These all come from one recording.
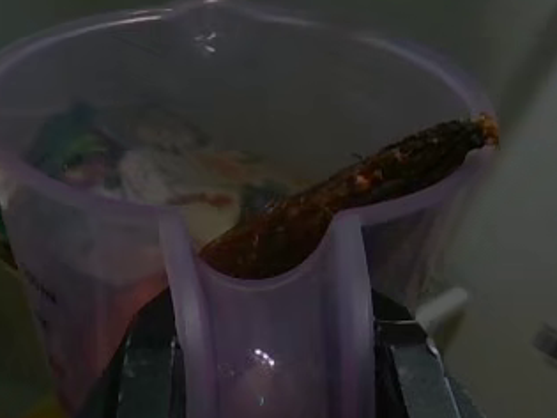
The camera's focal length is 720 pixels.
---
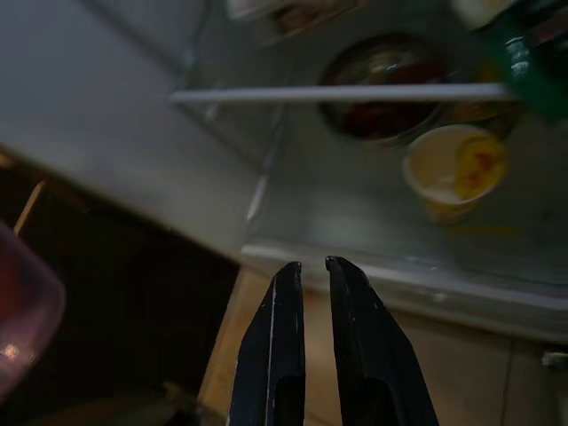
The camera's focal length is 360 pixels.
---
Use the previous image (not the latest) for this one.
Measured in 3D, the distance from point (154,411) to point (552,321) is 34.3 centimetres.
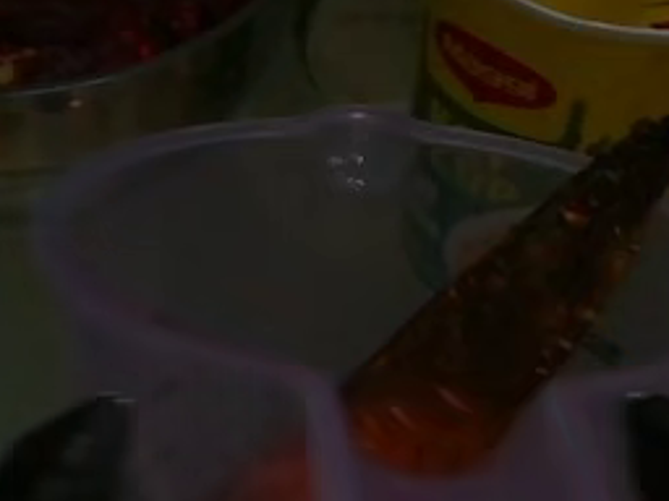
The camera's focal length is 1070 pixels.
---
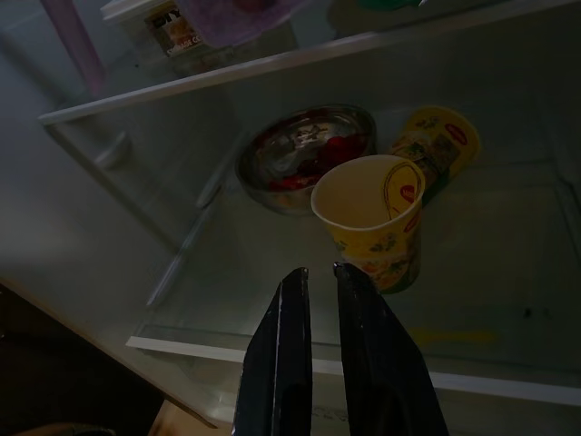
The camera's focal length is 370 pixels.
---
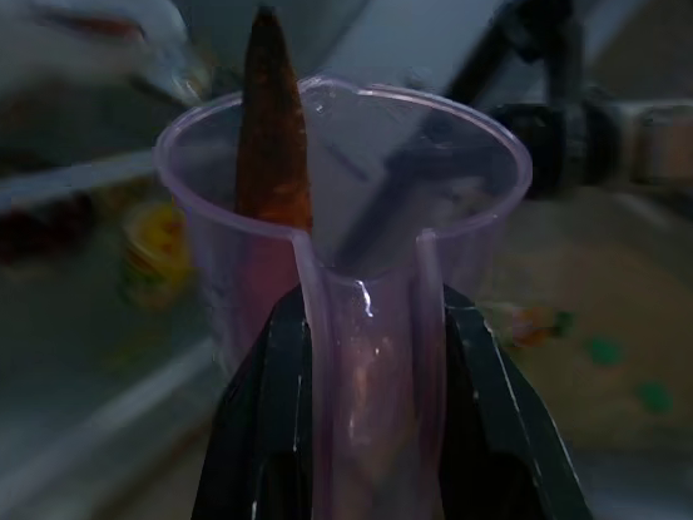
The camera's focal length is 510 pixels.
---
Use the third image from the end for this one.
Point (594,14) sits 28.8 centimetres from the camera.
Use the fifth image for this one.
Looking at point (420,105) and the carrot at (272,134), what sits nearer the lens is the carrot at (272,134).
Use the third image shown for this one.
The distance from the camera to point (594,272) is 12.3 centimetres.
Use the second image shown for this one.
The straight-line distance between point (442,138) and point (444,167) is 3.6 centimetres.
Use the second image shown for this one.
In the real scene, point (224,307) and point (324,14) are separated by 72.4 centimetres, point to point.
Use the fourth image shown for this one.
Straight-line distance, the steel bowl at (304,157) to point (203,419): 40.6 centimetres.
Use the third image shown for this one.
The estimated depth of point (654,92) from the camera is 23.6 centimetres.
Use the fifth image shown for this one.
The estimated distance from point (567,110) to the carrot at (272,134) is 23.2 centimetres.
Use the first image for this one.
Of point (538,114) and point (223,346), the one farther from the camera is point (538,114).
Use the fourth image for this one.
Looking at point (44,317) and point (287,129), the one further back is point (287,129).
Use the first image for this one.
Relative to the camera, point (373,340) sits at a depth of 8.2 centimetres.
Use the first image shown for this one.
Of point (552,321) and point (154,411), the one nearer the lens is point (154,411).
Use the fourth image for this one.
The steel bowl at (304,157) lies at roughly 46.8 centimetres from the camera.
